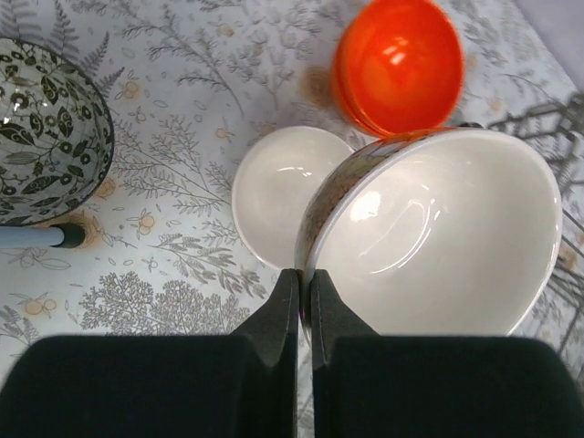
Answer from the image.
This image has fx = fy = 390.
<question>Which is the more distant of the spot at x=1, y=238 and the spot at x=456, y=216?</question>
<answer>That's the spot at x=1, y=238.</answer>
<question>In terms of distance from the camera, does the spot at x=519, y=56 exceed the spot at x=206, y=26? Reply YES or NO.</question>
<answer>YES.</answer>
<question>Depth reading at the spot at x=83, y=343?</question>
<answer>35 mm or so.</answer>
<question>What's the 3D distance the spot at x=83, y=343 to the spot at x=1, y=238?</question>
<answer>roughly 249 mm</answer>
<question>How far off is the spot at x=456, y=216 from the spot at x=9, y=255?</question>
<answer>319 mm</answer>
